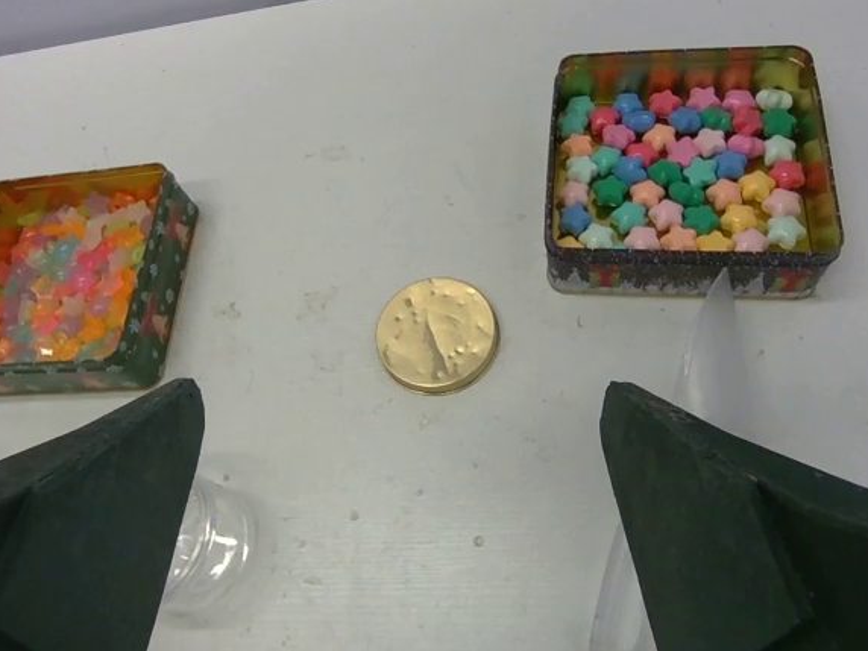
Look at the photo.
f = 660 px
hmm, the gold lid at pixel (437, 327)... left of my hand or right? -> Right!
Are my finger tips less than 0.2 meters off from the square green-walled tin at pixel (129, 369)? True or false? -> false
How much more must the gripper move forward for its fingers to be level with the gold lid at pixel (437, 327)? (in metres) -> Estimated 0.197 meters.
